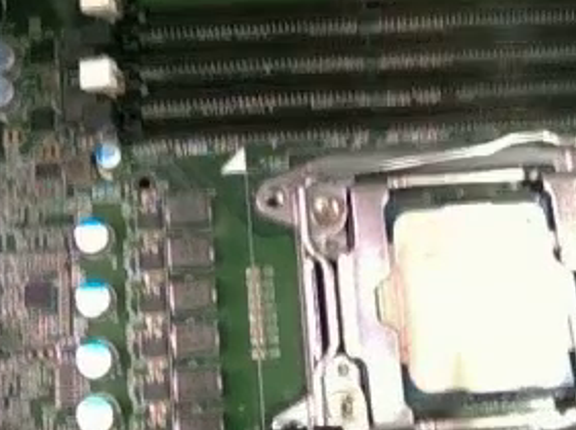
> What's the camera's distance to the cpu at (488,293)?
Approximately 19.7 cm
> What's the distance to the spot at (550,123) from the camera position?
Approximately 21.4 cm
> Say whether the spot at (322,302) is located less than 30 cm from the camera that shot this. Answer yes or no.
Yes
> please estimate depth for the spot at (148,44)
Approximately 20.6 cm
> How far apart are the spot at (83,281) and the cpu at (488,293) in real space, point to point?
Approximately 9.7 cm
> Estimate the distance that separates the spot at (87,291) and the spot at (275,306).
Approximately 4.5 cm
